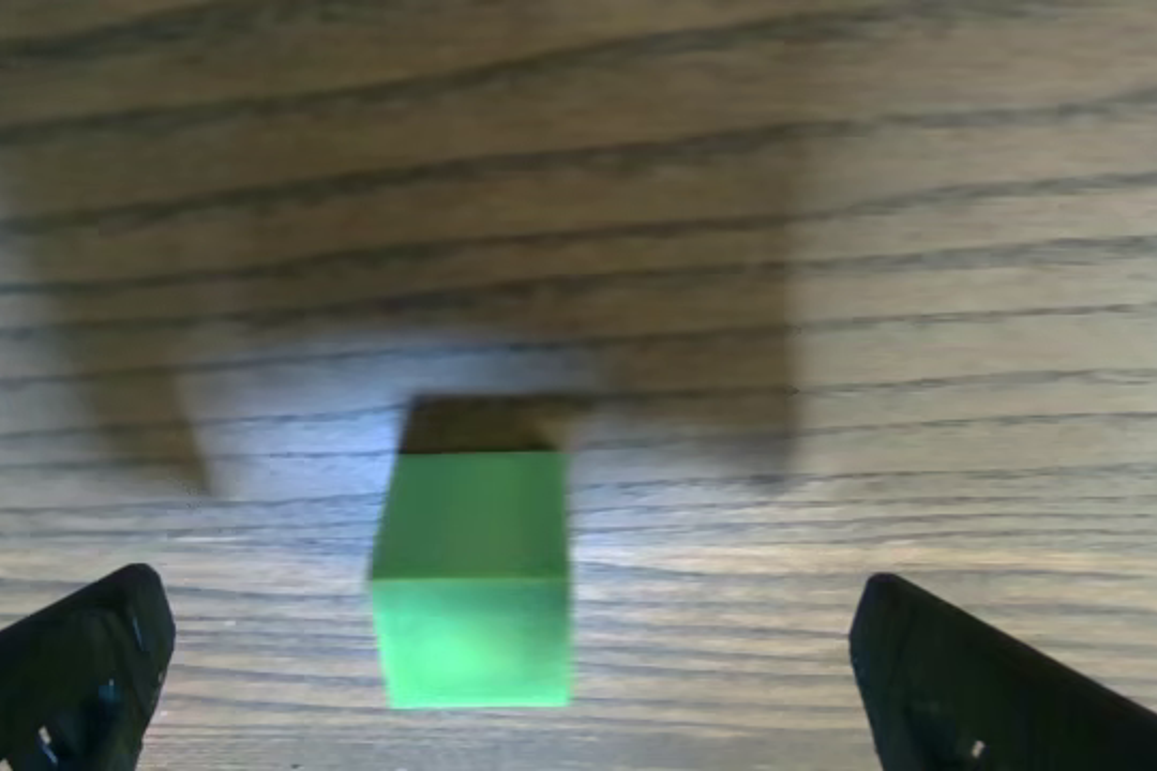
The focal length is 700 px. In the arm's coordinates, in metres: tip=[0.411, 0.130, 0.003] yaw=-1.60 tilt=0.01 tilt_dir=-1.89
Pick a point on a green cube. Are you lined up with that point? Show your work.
Green cube: at (474, 579)
Going straight down, the gripper lands at: (508, 608)
Gap right in the picture ~ -0.004 m
Gap up in the picture ~ 0.013 m
Picture right, in the arm's axes = (cos(yaw), sin(yaw)) = (cos(-1.60), sin(-1.60)) = (-0.029, -1.000)
Picture up, in the arm's axes = (-sin(yaw), cos(yaw)) = (1.000, -0.029)
Move = gap right * picture right + gap up * picture up = -0.004 * (-0.029, -1.000) + 0.013 * (1.000, -0.029) = (0.013, 0.004) m
New position = tip + move = (0.411, 0.130) + (0.013, 0.004) = (0.424, 0.134) m
Length of the move = sqrt(0.013**2 + 0.004**2) = 0.014 m
Lined up (within 0.02 m)? 0.014 < 0.02, so yes
